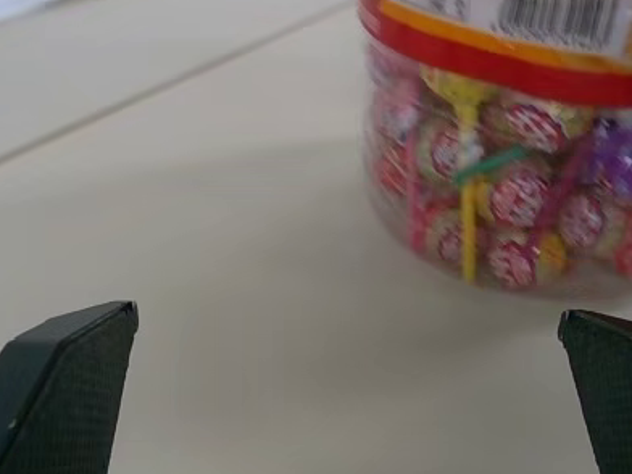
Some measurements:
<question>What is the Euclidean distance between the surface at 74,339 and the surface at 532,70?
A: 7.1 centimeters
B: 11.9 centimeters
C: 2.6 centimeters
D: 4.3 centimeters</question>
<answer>B</answer>
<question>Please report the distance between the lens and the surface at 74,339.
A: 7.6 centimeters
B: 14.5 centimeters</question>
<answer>A</answer>
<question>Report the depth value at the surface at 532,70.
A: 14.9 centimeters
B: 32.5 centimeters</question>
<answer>A</answer>
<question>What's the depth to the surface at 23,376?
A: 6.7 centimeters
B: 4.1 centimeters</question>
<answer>A</answer>
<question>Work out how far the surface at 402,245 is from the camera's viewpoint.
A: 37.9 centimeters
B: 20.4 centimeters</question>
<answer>B</answer>
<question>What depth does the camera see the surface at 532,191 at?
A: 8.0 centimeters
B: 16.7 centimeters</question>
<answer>B</answer>
